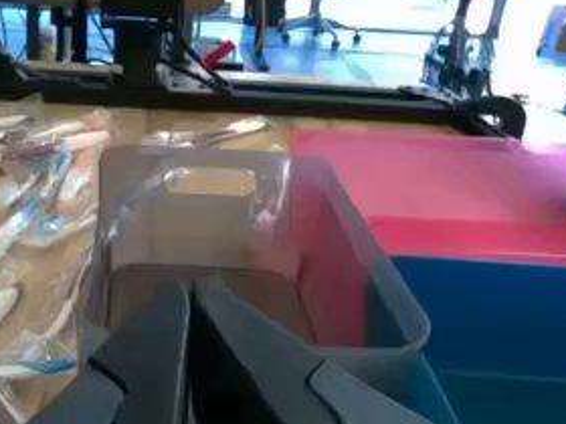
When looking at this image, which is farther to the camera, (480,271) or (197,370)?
(480,271)

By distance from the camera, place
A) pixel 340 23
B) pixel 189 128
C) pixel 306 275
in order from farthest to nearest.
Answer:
1. pixel 340 23
2. pixel 189 128
3. pixel 306 275

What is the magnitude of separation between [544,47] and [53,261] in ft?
14.537

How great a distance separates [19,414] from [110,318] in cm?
10.7

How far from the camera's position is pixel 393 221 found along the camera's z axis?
0.546 meters

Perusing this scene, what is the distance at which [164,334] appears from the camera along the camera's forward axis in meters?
0.082

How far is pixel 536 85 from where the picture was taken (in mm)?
4198

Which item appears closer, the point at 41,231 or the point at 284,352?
the point at 284,352

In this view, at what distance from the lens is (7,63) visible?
68.1 cm

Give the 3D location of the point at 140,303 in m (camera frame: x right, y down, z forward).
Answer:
(-0.084, 0.054, 0.383)

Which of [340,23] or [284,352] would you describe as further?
[340,23]

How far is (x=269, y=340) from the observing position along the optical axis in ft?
0.270

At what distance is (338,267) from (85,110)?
1.442 feet

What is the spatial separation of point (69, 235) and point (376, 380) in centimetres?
25.3

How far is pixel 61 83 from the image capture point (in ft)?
2.294

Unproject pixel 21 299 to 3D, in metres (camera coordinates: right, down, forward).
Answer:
(-0.150, 0.051, 0.360)

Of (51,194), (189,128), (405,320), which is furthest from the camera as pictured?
(189,128)

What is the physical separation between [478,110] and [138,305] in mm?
531

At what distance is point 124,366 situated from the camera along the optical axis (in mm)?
72

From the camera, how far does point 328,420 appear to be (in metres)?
0.064

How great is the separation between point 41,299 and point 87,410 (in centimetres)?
32.4

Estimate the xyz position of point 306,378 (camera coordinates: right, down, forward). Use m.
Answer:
(0.002, 0.018, 0.072)

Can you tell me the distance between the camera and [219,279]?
41.7 cm
